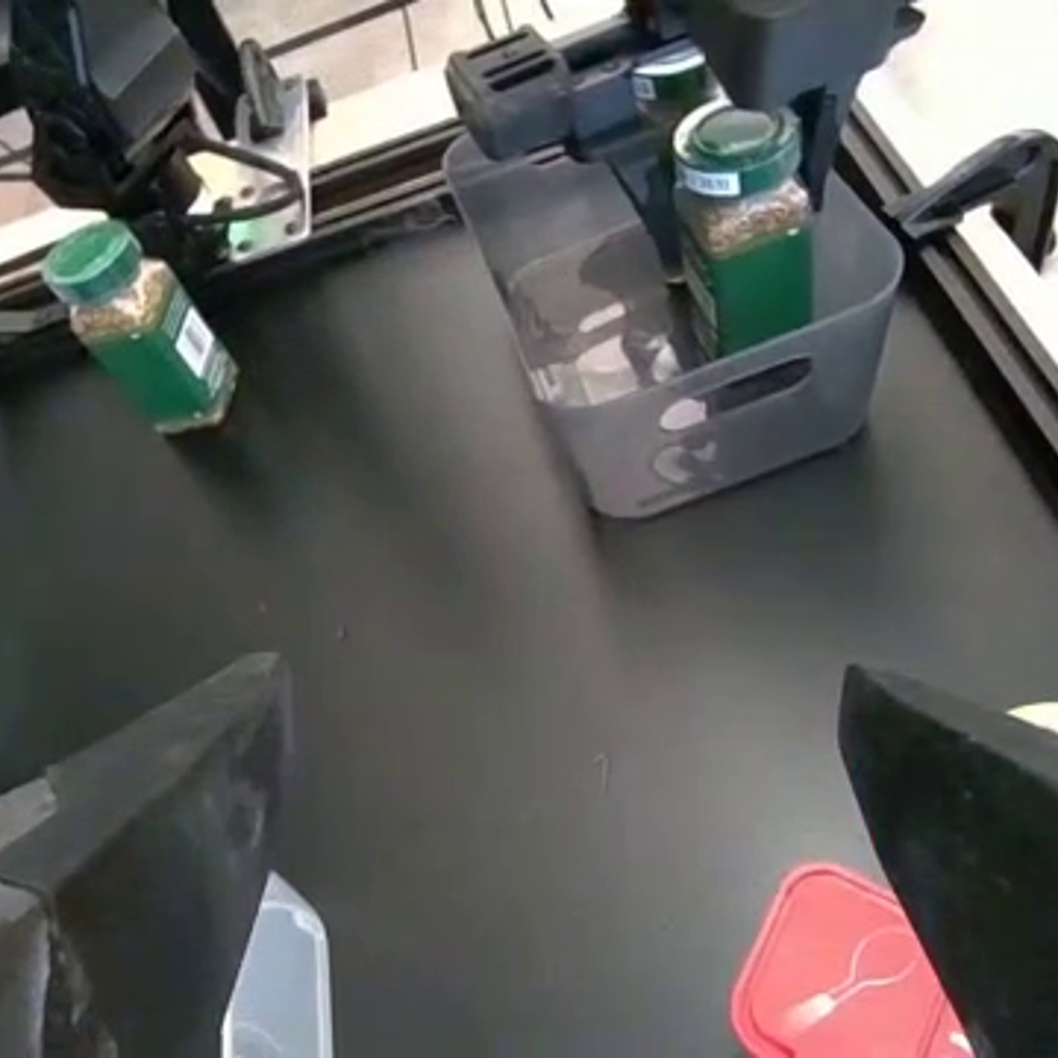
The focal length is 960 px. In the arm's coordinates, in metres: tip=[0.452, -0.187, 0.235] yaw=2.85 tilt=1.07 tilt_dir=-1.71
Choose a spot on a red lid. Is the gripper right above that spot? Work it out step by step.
Red lid: pixel (839, 994)
Going straight down, the gripper lands: below the image
Offset right in the image ≈ 0.033 m
Offset up in the image ≈ 0.001 m
Image right, in the arm's axes = (cos(yaw), sin(yaw)) = (cos(2.85), sin(2.85)) = (-0.958, 0.287)
Image up, in the arm's axes = (-sin(yaw), cos(yaw)) = (-0.287, -0.958)
Move = offset right * image right + offset up * image up = 0.033 * (-0.958, 0.287) + 0.001 * (-0.287, -0.958) = (-0.032, 0.009) m
Target = tip + move = (0.452, -0.187) + (-0.032, 0.009) = (0.420, -0.178) m
Length of the move = sqrt((-0.032)^2 + 0.009^2) = 0.033 m
Lined up (within 0.02 m)? 0.033 >= 0.02, so no
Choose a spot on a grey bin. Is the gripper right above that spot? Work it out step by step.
Grey bin: pixel (677, 424)
Going straight down, the gripper lands: below the image
Offset right in the image ≈ 0.020 m
Offset up in the image ≈ 0.204 m
Image right, in the arm's axes = (cos(yaw), sin(yaw)) = (cos(2.85), sin(2.85)) = (-0.958, 0.287)
Image up, in the arm's axes = (-sin(yaw), cos(yaw)) = (-0.287, -0.958)
Move = offset right * image right + offset up * image up = 0.020 * (-0.958, 0.287) + 0.204 * (-0.287, -0.958) = (-0.078, -0.190) m
Target = tip + move = (0.452, -0.187) + (-0.078, -0.190) = (0.374, -0.377) m
Length of the move = sqrt((-0.078)^2 + (-0.190)^2) = 0.205 m
Lined up (within 0.02 m)? 0.205 >= 0.02, so no
